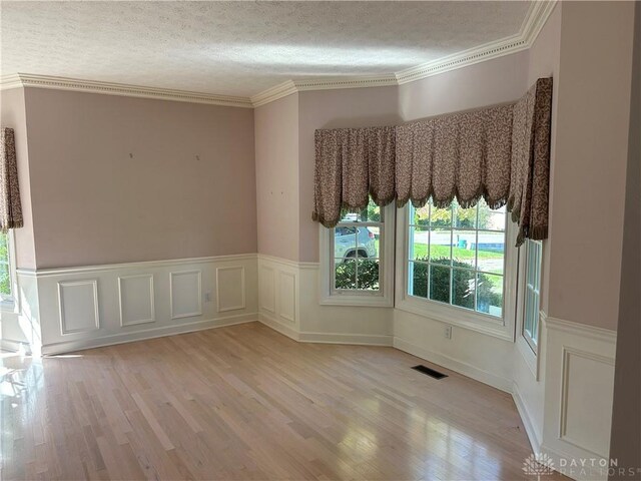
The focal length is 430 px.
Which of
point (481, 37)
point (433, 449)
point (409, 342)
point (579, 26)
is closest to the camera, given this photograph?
point (579, 26)

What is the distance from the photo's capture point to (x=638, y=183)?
0.65 m

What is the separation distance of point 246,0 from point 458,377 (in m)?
3.31

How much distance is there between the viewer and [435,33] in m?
3.13

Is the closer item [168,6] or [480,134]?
[168,6]

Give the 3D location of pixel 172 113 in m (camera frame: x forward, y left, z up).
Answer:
(4.87, 1.67, 1.43)

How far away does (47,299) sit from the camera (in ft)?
14.3

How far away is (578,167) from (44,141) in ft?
15.0

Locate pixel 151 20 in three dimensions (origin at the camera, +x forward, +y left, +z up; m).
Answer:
(2.86, 1.12, 1.46)

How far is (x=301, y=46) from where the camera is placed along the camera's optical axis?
3.38 metres

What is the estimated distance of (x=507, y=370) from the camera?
3.45 m

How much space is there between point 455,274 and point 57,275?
3.92m

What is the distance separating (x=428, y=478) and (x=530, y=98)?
235cm

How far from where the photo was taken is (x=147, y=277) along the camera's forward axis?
15.9 ft

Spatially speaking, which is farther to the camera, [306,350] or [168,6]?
[306,350]

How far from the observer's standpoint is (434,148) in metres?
3.78

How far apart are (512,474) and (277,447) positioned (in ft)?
4.50

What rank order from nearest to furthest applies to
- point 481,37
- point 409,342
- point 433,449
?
point 433,449 < point 481,37 < point 409,342

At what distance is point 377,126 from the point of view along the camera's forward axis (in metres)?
4.29

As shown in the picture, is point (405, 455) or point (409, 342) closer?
point (405, 455)

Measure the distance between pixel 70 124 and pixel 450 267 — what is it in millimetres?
3997

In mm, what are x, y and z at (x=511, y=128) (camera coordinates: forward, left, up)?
(3158, -1399, 819)

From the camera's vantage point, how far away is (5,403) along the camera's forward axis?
3.30 m
